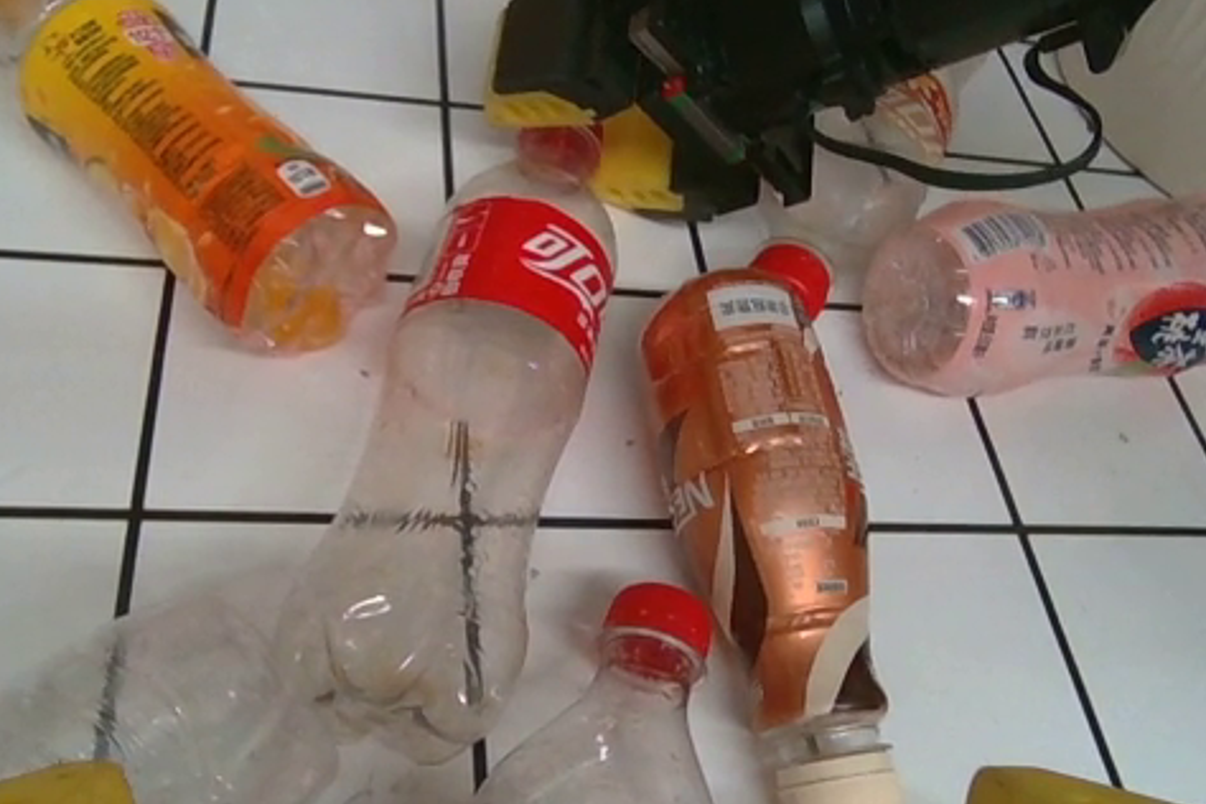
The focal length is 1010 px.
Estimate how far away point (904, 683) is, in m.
0.32
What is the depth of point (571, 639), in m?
0.30
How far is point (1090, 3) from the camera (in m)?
0.26
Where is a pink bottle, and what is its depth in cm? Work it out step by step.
Location: (1090, 291)
Opposite edges: (1095, 209), (1099, 374)
Size in pixels = √((1099 - 1095)² + (374 - 209)²) = 165 px
Actual size ≈ 6.3 cm
Depth = focal length · actual size / size in pixels = 1010 · 6.3 / 165 = 38.6 cm
